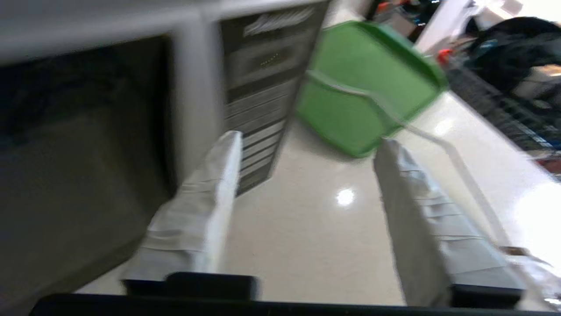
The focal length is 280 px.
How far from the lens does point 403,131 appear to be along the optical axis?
0.547m

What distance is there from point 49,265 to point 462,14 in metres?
1.540

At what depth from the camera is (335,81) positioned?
0.565 metres

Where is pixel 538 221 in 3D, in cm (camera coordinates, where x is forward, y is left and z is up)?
(51.3, -47.4, -11.6)

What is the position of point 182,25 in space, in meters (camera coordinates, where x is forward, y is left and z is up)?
(0.117, 0.041, 0.055)

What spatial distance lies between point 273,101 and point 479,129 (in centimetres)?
58.5

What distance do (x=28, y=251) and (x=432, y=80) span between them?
0.728 metres

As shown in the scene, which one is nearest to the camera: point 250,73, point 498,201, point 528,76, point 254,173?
point 250,73

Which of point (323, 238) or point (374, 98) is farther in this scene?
point (374, 98)

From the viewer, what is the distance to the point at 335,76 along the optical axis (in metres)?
0.573

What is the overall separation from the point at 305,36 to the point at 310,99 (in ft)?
1.101

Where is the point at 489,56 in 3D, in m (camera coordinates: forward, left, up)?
(0.949, -0.708, 0.346)

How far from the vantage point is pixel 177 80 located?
13.5 centimetres

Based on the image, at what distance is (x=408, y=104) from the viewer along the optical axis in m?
0.590

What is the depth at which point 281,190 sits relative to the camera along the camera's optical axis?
1.316 ft

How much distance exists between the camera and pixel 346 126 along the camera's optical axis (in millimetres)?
511

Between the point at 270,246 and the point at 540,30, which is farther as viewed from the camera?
the point at 540,30

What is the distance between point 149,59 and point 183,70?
17 mm

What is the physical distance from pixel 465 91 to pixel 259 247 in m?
0.999

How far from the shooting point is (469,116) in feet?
2.060

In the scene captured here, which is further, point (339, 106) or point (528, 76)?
point (528, 76)

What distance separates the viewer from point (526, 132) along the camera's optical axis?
0.904 metres

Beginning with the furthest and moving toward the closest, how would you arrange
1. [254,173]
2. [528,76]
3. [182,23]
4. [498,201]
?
[528,76] → [498,201] → [254,173] → [182,23]
